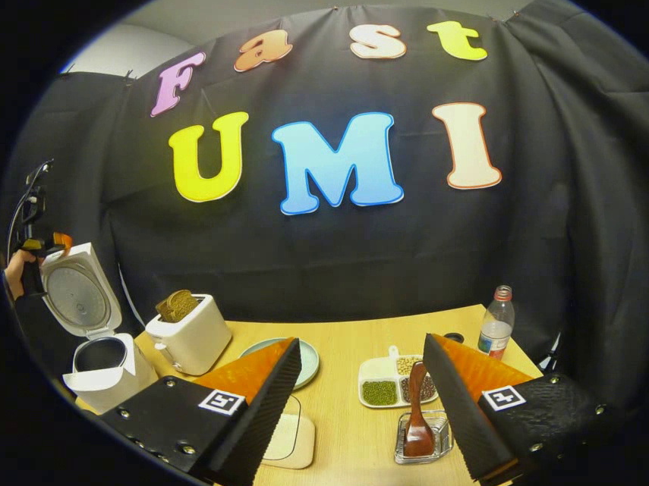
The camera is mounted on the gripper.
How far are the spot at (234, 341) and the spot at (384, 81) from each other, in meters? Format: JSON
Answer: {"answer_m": 0.958}
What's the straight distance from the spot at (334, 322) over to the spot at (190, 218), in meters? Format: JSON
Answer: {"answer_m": 0.584}
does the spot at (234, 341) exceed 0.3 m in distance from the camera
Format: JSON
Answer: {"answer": true}
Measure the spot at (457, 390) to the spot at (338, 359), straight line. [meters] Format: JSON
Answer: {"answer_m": 0.487}
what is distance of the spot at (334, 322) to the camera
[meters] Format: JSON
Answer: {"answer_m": 0.671}
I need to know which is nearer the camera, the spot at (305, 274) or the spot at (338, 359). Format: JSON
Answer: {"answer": "spot at (338, 359)"}
